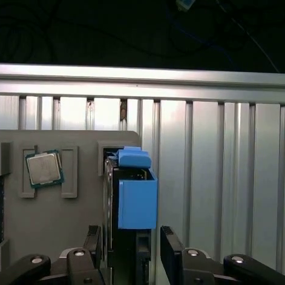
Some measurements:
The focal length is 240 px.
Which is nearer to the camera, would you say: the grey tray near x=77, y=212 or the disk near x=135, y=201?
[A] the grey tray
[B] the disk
B
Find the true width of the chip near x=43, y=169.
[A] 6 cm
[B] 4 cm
B
